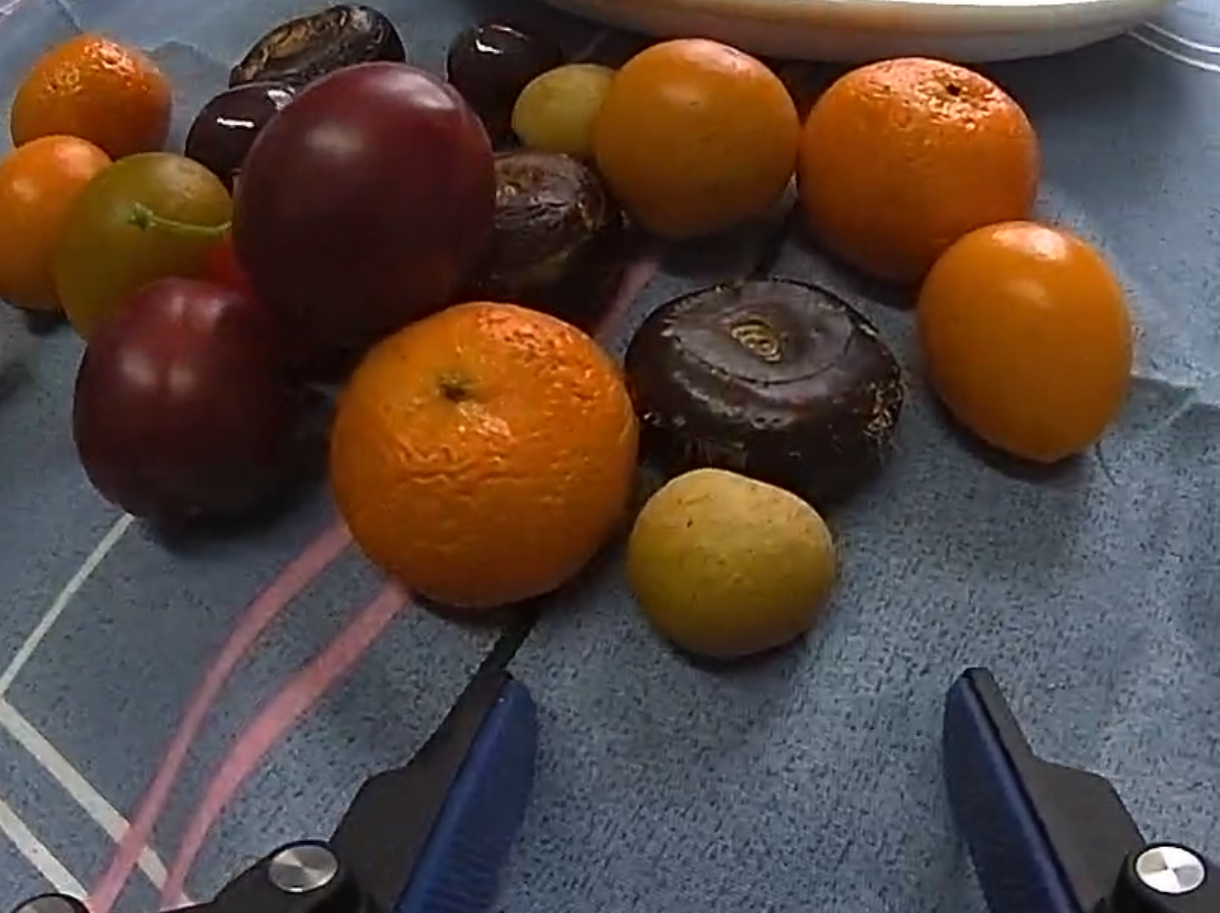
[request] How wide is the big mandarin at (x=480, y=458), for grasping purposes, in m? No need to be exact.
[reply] ~0.04 m.
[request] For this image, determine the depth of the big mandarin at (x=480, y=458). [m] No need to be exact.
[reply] ~0.11 m.
